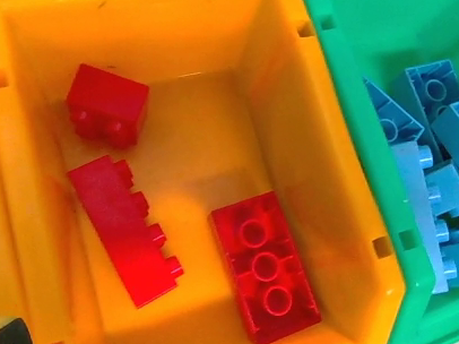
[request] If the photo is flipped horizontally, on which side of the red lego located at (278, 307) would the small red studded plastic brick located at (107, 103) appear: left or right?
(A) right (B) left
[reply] A
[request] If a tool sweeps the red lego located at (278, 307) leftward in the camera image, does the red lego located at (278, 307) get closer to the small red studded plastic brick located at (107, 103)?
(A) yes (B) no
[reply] A
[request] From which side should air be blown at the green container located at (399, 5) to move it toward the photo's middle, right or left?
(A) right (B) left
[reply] A
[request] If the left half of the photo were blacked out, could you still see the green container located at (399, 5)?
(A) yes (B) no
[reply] A
